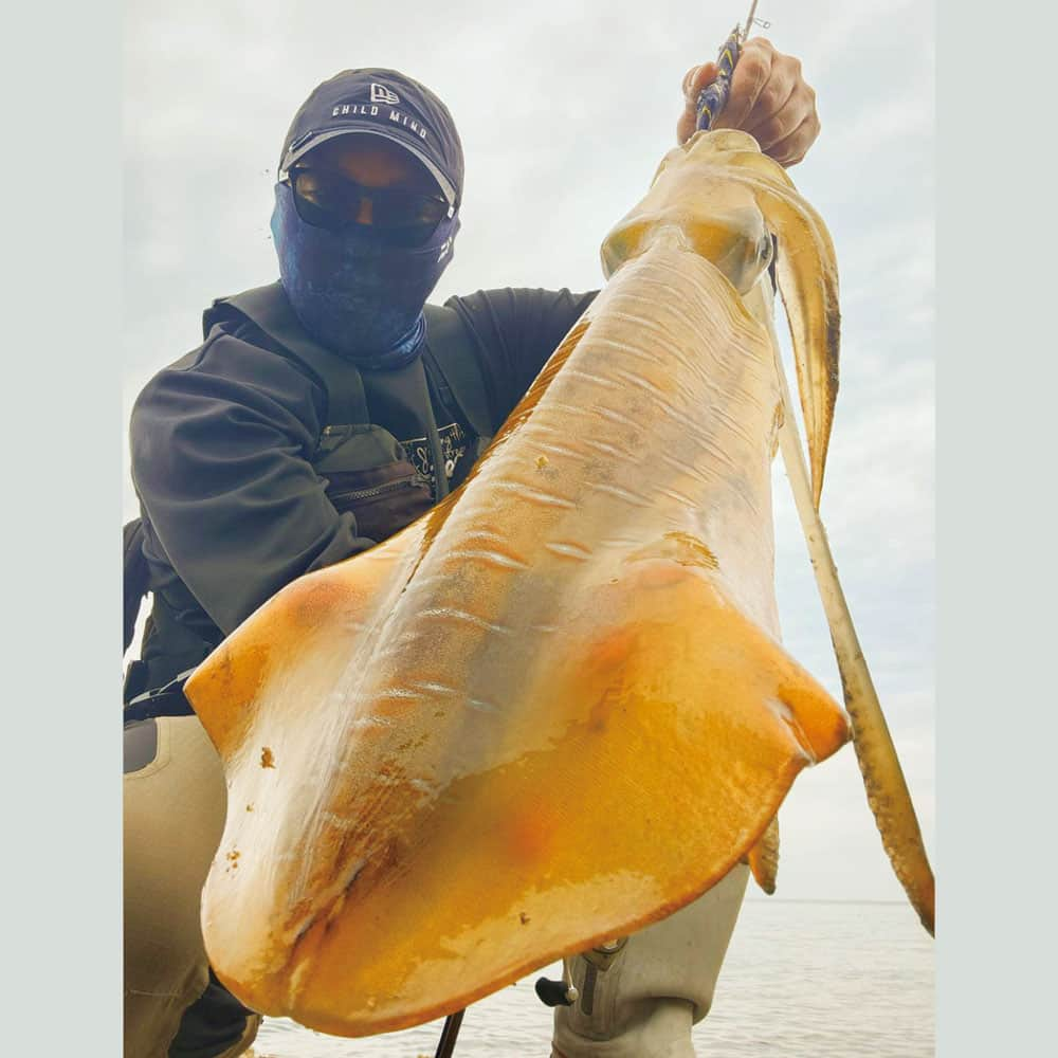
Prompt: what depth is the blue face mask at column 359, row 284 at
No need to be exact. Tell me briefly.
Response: Its depth is about 1.7 metres.

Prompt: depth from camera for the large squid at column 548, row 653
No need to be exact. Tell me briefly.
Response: Estimated at 1.0 metres.

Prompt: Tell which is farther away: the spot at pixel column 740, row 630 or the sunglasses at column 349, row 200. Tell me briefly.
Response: the sunglasses at column 349, row 200

